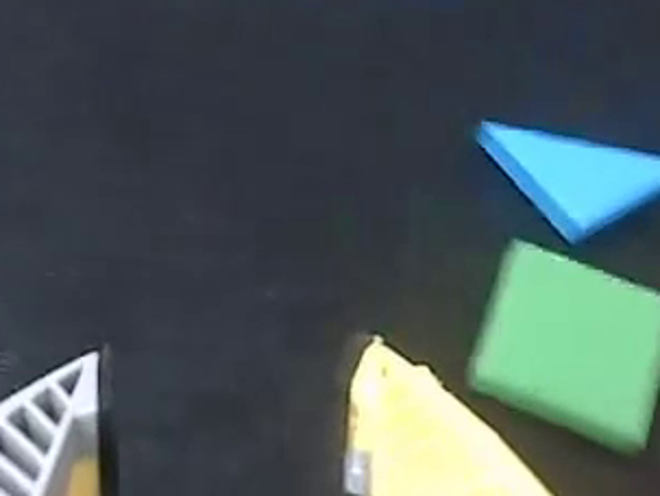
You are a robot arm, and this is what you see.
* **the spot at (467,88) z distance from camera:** 10.4 in
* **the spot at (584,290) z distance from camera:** 9.1 in
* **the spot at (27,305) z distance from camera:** 8.7 in
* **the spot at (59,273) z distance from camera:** 8.8 in
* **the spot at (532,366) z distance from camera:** 8.7 in
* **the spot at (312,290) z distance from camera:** 9.1 in
